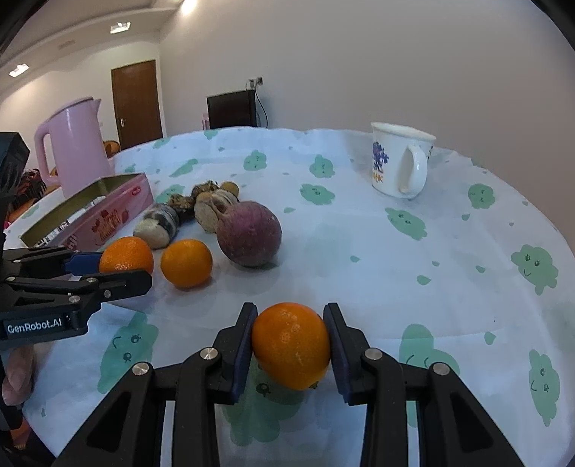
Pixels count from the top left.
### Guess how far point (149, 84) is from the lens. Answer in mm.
The camera is 3033 millimetres from point (149, 84).

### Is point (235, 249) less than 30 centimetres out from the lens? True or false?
True

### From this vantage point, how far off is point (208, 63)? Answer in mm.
Somewhere near 1974 millimetres.

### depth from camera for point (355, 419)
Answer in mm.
84 millimetres or so.

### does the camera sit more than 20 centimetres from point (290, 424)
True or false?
False

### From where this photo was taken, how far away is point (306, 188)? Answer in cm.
Point (306, 188) sits about 31.2 centimetres away.

